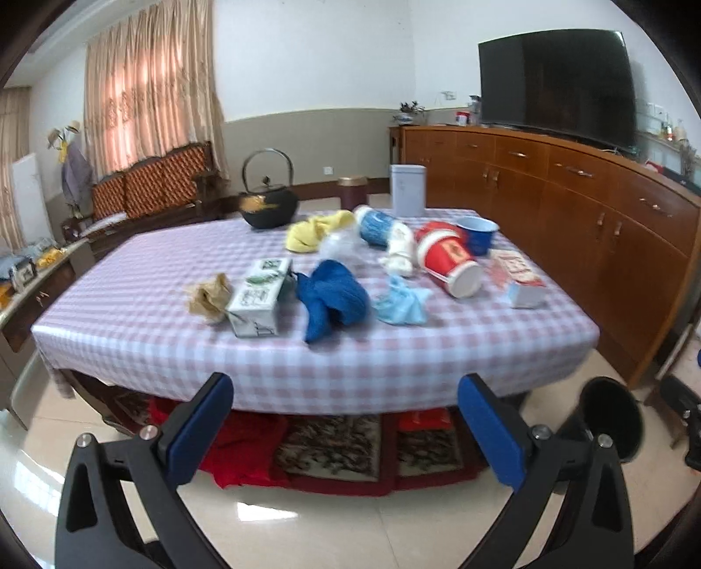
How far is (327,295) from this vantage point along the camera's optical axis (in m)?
0.269

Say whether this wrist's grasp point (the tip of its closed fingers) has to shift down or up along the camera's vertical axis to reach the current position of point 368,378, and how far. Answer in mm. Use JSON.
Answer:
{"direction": "down", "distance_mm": 46}

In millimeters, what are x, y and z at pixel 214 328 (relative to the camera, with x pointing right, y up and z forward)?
(-158, -36, 301)

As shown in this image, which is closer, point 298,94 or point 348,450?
point 348,450

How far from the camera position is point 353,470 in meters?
0.454

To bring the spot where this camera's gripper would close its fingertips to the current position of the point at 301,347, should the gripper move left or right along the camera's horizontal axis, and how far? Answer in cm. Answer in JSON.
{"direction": "left", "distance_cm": 4.3}

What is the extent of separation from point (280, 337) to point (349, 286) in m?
0.095

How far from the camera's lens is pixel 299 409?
0.296m

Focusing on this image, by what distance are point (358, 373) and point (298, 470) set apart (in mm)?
354

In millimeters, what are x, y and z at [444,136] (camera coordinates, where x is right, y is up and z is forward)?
(688, 1110, 1488)

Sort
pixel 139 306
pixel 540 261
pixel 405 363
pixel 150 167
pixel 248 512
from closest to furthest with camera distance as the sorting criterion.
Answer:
pixel 405 363 < pixel 139 306 < pixel 248 512 < pixel 540 261 < pixel 150 167

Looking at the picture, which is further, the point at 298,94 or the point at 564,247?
the point at 298,94

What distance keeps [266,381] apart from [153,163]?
2769mm

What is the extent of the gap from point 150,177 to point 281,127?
1399 millimetres

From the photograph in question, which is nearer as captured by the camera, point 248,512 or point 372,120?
point 248,512

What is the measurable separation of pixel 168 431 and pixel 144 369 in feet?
1.023

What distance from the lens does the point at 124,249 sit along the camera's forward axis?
62.9 cm

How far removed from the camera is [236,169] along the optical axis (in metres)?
2.311

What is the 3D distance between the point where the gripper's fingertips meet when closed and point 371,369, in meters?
0.138

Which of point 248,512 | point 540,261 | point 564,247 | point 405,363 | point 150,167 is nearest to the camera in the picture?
point 405,363

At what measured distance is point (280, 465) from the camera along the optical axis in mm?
467

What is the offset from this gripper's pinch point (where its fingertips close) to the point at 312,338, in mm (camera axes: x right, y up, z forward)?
(-30, -3, 129)

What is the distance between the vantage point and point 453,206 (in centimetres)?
163.7

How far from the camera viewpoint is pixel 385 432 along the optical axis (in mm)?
510

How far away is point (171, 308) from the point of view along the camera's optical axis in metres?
0.345

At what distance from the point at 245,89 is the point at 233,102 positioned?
17.2cm

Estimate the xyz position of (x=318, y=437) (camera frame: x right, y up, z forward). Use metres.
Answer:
(-0.052, -0.297, 0.519)
